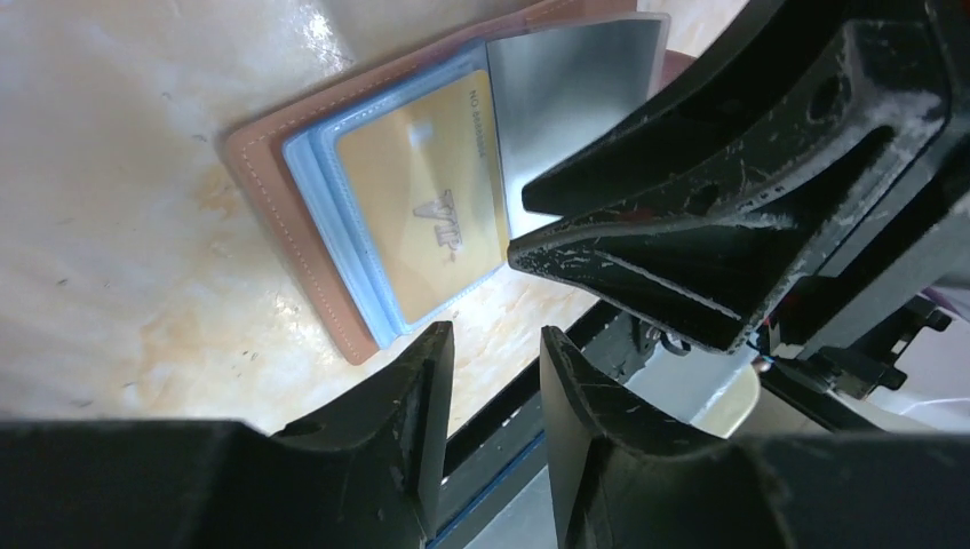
In which lateral direction, left or right, does the wallet near 348,222 sit relative to the gripper?
1. left
2. right
1
Is 100 millimeters more than the distance from the fingertips to the yellow credit card near 419,157?
1. Yes
2. No
1
Range to the wallet near 348,222?
1. 238 millimeters
2. 359 millimeters
3. 157 millimeters
3
